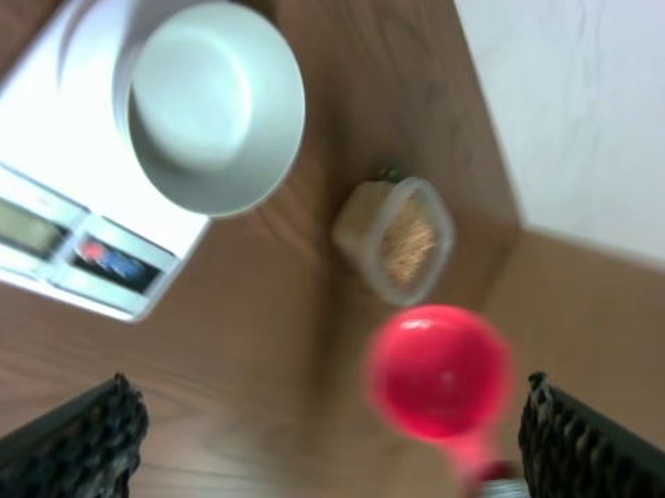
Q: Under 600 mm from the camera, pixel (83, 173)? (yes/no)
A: yes
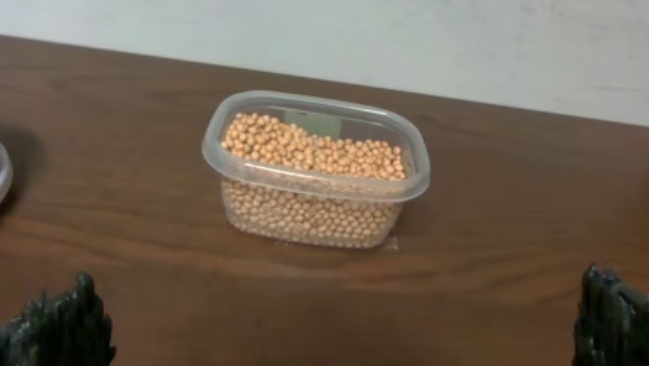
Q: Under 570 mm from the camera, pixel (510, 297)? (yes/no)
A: yes
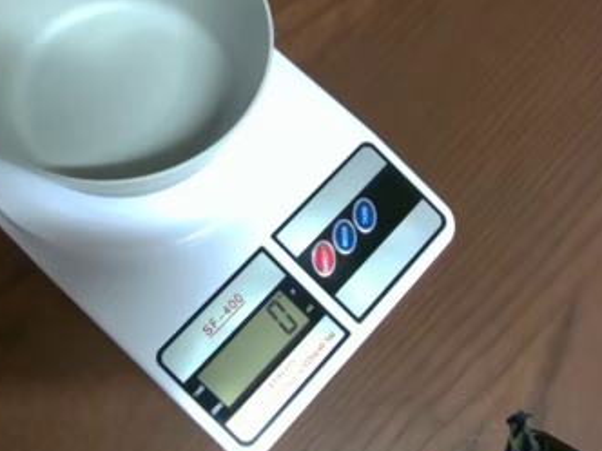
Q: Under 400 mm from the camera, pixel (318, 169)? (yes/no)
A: yes
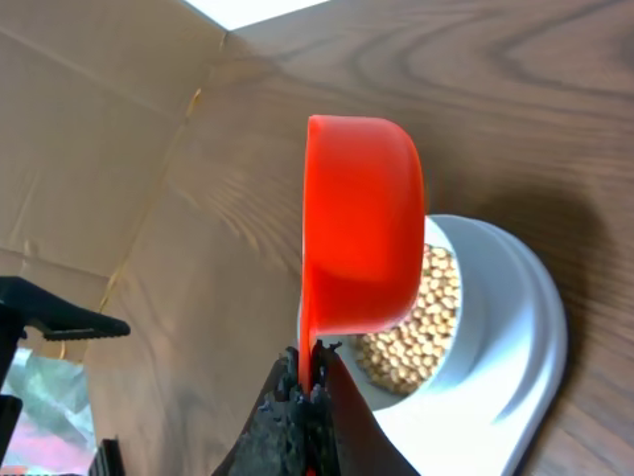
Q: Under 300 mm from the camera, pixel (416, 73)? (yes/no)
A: no
